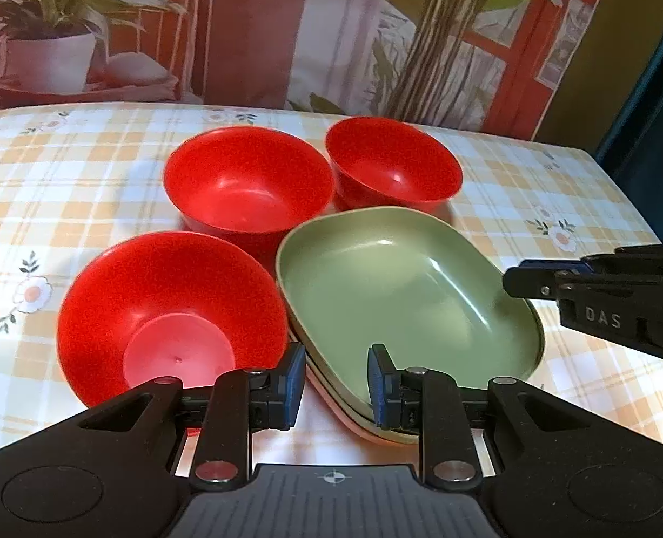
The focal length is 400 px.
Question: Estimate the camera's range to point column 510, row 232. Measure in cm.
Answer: 36.8 cm

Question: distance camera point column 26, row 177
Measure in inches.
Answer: 11.3 in

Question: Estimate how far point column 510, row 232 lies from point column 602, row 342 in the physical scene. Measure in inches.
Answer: 5.5 in

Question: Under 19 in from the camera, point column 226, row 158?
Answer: yes

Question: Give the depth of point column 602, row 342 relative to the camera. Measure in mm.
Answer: 300 mm

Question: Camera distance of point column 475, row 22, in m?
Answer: 0.432 m

